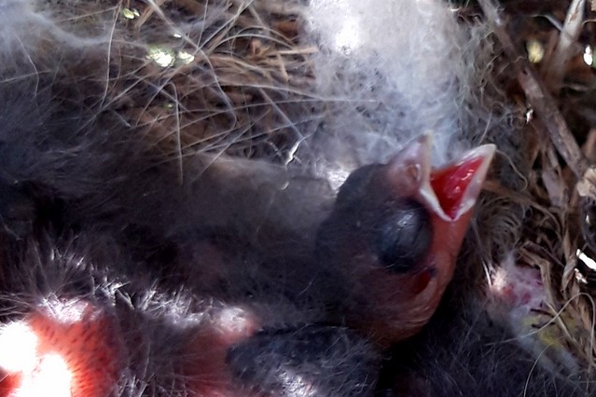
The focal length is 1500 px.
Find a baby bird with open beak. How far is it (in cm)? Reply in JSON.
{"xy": [397, 239], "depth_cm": 15.1}
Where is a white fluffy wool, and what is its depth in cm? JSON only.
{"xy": [382, 51], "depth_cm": 16.2}
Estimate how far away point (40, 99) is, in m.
0.16
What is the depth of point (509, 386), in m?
0.15
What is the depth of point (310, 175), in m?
0.17
